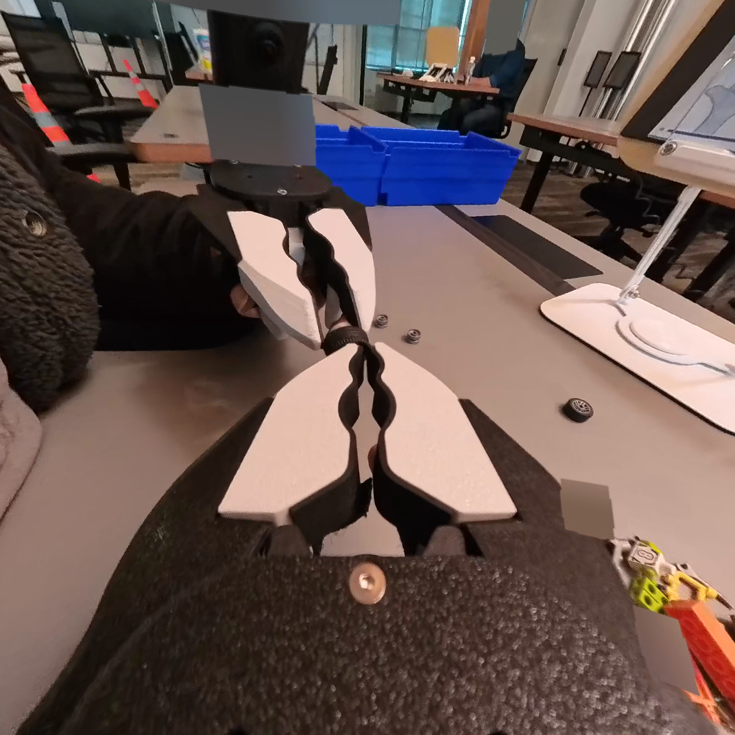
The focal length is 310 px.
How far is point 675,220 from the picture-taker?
335 mm

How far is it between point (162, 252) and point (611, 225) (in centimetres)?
248.5

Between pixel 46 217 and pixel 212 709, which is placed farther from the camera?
pixel 46 217

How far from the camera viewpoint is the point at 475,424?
8.6 cm

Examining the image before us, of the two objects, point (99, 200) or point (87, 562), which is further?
point (99, 200)

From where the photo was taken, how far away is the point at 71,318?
22.6 centimetres

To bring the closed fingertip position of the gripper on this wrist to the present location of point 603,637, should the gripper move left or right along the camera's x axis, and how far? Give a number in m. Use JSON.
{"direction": "right", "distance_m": 0.034}

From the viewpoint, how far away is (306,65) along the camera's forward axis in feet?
14.110

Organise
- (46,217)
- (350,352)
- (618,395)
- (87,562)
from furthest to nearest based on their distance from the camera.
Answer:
(618,395) > (46,217) > (87,562) > (350,352)

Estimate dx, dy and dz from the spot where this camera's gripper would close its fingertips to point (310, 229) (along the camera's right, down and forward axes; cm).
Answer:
(-3.2, -6.8, 2.8)

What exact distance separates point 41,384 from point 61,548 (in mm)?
119

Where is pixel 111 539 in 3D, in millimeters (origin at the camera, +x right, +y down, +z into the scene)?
(-149, 100, 180)

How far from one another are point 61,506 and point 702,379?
0.550 meters

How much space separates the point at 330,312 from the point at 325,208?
64 mm

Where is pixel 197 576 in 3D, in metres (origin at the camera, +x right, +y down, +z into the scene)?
(-0.030, 0.036, 0.054)

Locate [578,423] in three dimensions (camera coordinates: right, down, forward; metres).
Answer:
(0.183, 0.048, 0.268)

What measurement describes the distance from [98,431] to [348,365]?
0.755 feet

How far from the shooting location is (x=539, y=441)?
0.824 ft

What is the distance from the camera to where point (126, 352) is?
0.940ft

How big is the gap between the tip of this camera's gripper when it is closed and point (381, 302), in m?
0.246

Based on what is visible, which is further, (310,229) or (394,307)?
(394,307)

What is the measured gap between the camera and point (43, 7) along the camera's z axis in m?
3.292

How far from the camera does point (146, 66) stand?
169.97 inches

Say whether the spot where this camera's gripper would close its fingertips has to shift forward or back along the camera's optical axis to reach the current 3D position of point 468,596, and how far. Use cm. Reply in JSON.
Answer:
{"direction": "back", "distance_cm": 9.6}

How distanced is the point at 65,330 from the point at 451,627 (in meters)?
0.299

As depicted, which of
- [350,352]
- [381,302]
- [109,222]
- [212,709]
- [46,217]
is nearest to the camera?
[212,709]

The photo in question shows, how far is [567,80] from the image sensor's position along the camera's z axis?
151.09 inches
